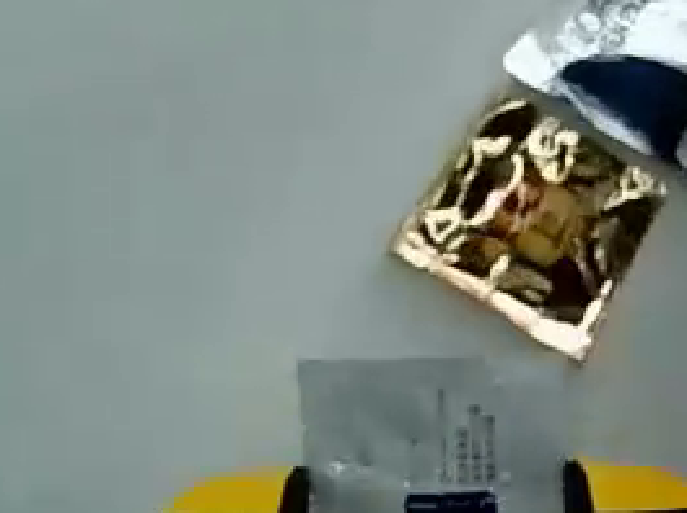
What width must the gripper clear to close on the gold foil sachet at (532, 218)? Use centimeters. That'd be about 6.1 cm.
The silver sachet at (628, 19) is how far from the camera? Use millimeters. It's about 179 mm away.
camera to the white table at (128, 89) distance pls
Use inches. Looks like 7.2 in.
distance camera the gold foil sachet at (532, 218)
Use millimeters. Close to 157 mm.
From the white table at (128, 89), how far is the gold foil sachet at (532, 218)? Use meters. It's about 0.153 m.
